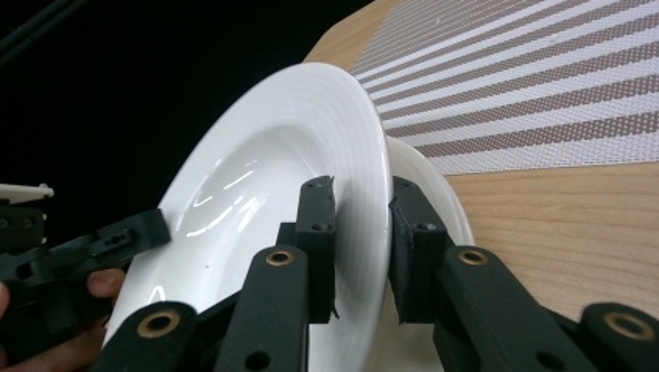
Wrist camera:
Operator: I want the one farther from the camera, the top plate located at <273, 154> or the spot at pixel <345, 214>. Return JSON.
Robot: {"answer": "top plate located at <273, 154>"}
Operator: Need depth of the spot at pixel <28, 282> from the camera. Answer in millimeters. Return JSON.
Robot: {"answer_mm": 186}
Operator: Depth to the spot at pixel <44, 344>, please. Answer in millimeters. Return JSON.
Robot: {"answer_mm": 201}
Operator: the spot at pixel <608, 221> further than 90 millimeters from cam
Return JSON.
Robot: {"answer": true}
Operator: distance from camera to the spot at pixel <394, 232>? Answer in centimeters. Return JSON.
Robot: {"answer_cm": 8}
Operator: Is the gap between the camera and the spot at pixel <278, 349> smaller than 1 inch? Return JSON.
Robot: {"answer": false}
